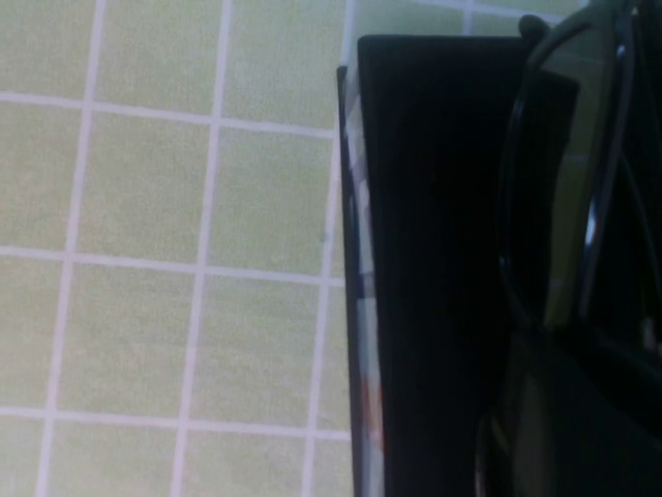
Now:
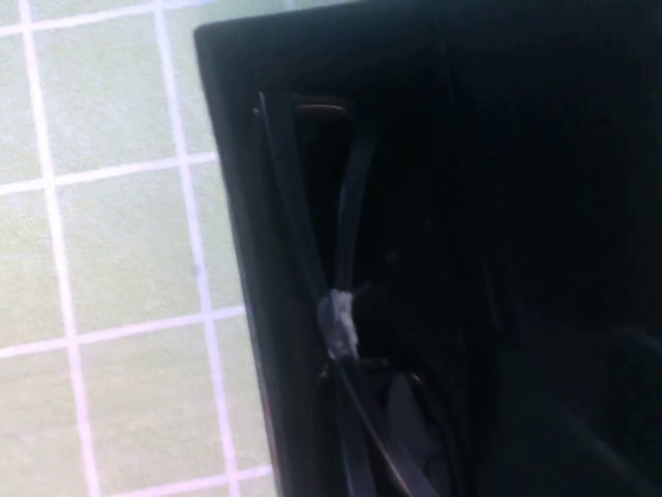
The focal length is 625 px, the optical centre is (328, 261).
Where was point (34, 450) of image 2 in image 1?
[140, 360]
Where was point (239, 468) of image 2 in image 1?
[318, 427]
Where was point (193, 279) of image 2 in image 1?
[321, 243]
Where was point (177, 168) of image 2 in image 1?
[331, 140]
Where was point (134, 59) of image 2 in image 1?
[319, 32]
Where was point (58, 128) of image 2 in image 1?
[235, 75]
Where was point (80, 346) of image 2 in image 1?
[206, 276]
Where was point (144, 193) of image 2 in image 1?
[297, 154]
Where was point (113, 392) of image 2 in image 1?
[224, 326]
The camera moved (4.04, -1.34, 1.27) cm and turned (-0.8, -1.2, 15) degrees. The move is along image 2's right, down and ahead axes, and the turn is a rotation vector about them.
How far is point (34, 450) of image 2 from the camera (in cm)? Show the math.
In image 1: (140, 360)
Lens distortion: small
With the camera's turn undone = (140, 360) rotated by (0.8, 1.2, -15) degrees = (185, 394)
Parallax in x = 185 - 34 = 151 px
Pixels from centre = 185 - 328 = -143 px
Depth = (focal length · move right - pixels from centre · move ahead) / parallax = (625 · 4.04 - (-143) · 1.27) / 151 = (2525 - (-181.61)) / 151 = 2706.61 / 151 = 17.9 cm
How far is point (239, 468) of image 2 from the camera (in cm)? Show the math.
In image 1: (318, 427)
Lens distortion: small
With the camera's turn undone = (318, 427) rotated by (0.8, 1.2, -15) degrees = (373, 413)
Parallax in x = 373 - 239 = 134 px
Pixels from centre = 373 - 328 = 45 px
Depth = (focal length · move right - pixels from centre · move ahead) / parallax = (625 · 4.04 - 45 · 1.27) / 134 = (2525 - 57.15) / 134 = 2467.85 / 134 = 18.4 cm
